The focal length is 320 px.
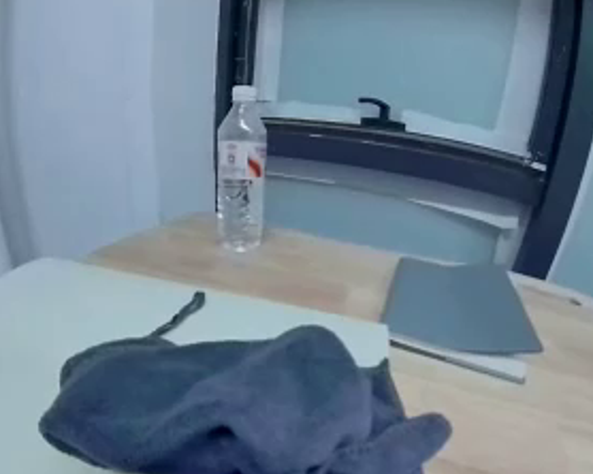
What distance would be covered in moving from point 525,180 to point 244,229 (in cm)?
71.0

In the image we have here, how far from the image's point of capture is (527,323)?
27.4cm

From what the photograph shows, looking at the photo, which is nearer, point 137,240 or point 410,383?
point 410,383

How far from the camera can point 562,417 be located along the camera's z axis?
0.661 feet

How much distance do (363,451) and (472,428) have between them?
6.41 inches

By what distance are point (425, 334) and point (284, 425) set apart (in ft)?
0.77

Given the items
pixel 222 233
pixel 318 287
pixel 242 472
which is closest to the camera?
pixel 242 472

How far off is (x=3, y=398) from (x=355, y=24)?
1037mm

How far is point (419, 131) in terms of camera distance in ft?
2.82

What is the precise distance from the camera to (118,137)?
788mm

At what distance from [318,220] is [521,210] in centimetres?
57.4

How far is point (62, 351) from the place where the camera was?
15.3 cm

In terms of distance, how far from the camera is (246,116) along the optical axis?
434mm

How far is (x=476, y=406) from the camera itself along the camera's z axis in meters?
0.21

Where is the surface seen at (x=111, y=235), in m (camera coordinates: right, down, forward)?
(-0.552, -0.021, 0.899)

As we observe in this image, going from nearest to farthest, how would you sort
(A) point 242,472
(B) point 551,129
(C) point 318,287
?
(A) point 242,472
(C) point 318,287
(B) point 551,129

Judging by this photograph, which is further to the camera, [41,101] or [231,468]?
[41,101]

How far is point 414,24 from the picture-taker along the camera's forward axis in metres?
0.79

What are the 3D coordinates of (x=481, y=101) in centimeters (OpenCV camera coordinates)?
(47.3, -36.9, 78.3)

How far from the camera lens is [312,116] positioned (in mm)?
950

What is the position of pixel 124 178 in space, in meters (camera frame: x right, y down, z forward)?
(-0.453, -0.171, 0.814)

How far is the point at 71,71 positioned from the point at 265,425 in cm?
110.3

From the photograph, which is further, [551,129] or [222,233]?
[551,129]
